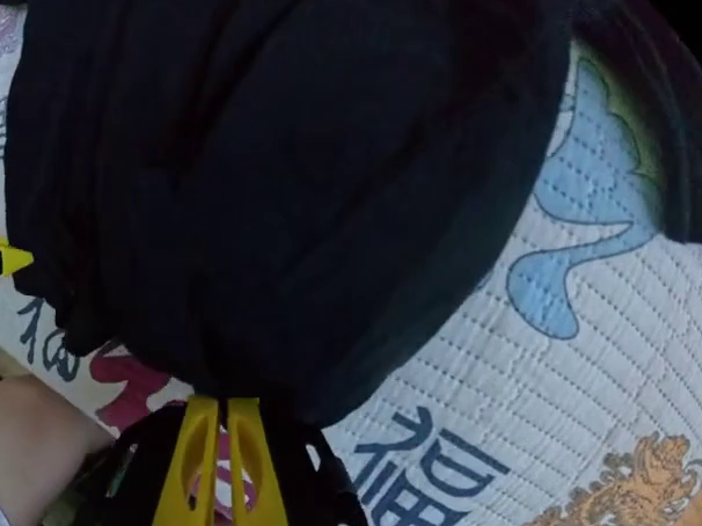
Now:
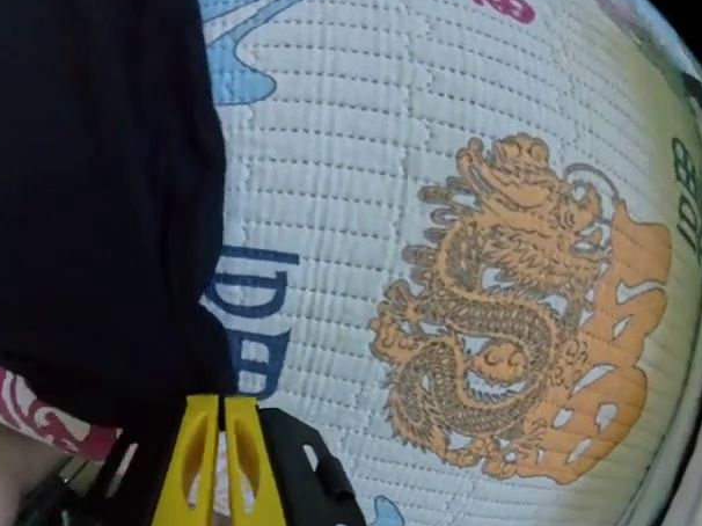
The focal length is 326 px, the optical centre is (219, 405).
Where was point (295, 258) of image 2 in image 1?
[506, 471]
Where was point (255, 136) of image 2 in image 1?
[538, 368]
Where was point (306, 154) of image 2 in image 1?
[561, 402]
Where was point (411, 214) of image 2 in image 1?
[591, 469]
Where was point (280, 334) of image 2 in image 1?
[460, 511]
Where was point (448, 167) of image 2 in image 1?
[631, 446]
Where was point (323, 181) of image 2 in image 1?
[559, 426]
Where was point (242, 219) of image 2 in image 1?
[489, 428]
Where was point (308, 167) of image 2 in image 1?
[556, 412]
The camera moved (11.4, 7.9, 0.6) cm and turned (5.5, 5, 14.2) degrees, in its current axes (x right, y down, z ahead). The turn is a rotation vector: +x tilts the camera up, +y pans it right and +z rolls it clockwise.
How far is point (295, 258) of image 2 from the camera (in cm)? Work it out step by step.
Match in image 1: (506, 471)
Lens distortion: too large to triangulate
Depth ≈ 14.0 cm
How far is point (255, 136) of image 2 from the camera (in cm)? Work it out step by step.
Match in image 1: (538, 368)
Lens distortion: too large to triangulate
Depth ≈ 11.7 cm
